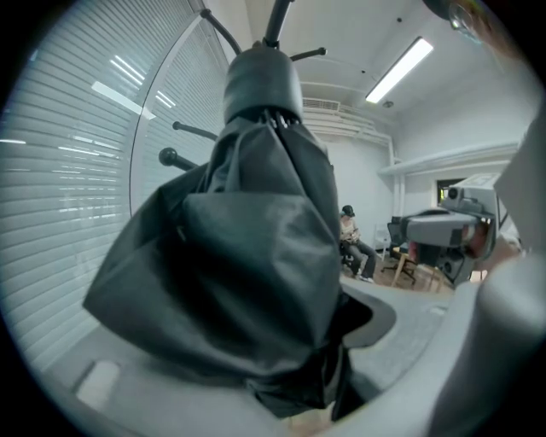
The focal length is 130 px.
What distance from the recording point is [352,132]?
2.386m

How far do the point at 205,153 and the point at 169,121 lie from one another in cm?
38.8

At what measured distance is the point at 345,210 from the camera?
2.206m

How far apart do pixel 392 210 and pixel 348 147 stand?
196.9cm

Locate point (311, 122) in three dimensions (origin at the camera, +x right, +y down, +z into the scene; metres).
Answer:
(0.775, -1.976, 2.255)

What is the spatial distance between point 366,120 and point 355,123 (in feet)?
1.180

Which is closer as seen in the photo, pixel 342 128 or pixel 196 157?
pixel 196 157

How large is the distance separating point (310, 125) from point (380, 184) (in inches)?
88.38

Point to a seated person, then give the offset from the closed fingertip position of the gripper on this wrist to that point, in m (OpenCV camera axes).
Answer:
(353, 242), offset (1.451, 0.409, 2.022)

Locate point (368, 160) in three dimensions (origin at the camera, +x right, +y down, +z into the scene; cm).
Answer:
(236.2, -144.4, 263.4)

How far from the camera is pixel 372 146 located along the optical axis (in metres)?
2.617

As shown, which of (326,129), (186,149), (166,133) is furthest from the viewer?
(326,129)

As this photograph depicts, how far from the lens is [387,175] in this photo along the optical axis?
103.63 inches

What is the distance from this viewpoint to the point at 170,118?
0.399 m

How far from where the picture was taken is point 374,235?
2662 millimetres

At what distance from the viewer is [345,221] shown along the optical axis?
2236 mm

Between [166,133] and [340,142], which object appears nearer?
[166,133]

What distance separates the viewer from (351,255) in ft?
6.636

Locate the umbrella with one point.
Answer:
[248,255]
